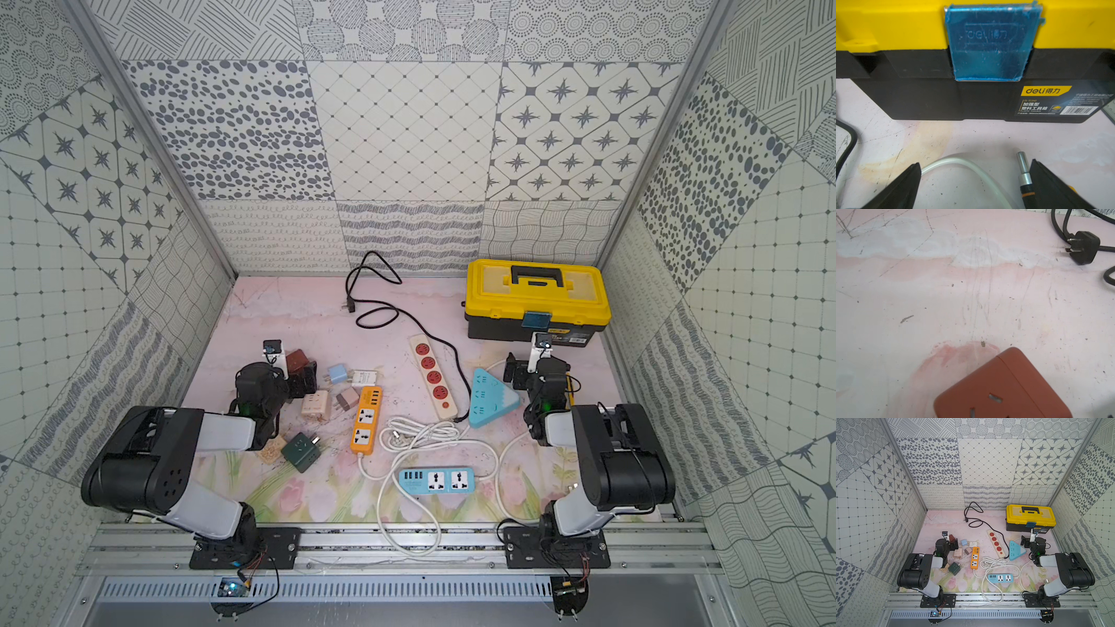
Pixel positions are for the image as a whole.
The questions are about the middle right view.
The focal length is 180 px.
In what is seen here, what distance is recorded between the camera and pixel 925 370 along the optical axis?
6.69 inches

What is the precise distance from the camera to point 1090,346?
0.166 m

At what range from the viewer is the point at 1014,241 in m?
0.287

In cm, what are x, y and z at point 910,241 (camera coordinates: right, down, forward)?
(-8.7, -9.5, 29.5)

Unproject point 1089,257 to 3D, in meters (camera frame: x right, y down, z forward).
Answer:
(0.155, -0.073, 0.226)

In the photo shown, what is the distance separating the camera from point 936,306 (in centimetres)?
21.5

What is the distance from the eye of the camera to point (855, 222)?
33.0cm

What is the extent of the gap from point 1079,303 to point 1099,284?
0.167 ft

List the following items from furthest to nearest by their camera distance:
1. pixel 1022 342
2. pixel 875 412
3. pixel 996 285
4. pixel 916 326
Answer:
pixel 996 285 → pixel 916 326 → pixel 1022 342 → pixel 875 412

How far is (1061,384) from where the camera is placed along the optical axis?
5.78 inches

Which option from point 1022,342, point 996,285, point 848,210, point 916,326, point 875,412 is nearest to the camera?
point 875,412

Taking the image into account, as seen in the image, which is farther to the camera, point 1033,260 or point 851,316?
point 1033,260

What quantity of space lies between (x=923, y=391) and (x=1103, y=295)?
0.736ft

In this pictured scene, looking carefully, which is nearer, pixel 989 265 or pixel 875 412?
pixel 875 412

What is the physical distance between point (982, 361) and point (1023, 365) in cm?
7.1

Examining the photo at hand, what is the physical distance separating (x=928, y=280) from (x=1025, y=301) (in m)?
0.118

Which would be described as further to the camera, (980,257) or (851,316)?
(980,257)

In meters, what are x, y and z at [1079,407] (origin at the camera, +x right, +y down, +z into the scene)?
(0.086, 0.074, 0.133)

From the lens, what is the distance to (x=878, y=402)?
0.158 meters

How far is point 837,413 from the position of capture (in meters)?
0.157

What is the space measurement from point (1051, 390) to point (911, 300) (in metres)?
0.177

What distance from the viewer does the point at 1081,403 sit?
5.29 inches

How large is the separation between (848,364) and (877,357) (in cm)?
2.2
